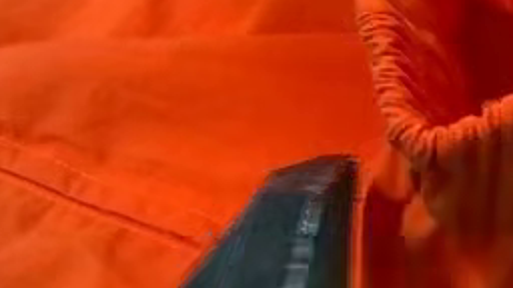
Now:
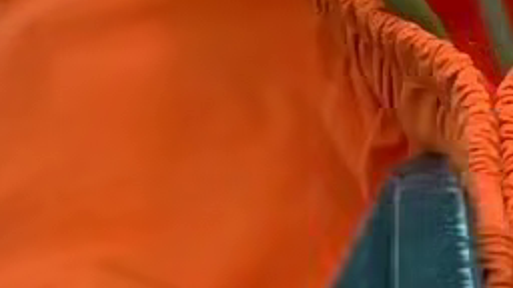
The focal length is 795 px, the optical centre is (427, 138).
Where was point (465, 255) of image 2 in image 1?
on the gripper
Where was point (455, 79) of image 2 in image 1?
moved
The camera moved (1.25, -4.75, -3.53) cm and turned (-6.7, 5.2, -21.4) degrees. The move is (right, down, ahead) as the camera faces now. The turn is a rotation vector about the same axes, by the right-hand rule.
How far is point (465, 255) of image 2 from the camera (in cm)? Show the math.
Match in image 1: it moves with the camera, so can't triangulate
Depth by eye ≈ 6.5 cm
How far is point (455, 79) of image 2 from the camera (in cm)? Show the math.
Match in image 1: it moved, so can't triangulate
Depth by eye ≈ 8.6 cm
